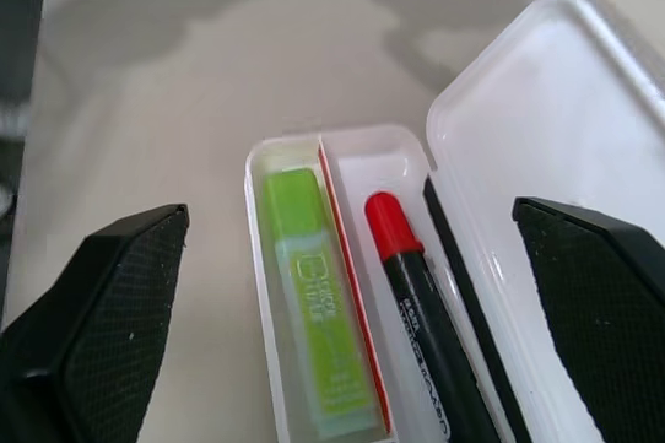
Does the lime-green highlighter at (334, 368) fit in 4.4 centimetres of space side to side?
yes
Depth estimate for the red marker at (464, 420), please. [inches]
6.7 inches
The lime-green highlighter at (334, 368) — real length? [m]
0.110 metres
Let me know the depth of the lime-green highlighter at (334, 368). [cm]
17.9 centimetres
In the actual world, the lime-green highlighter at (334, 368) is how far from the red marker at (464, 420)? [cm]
4.9 centimetres
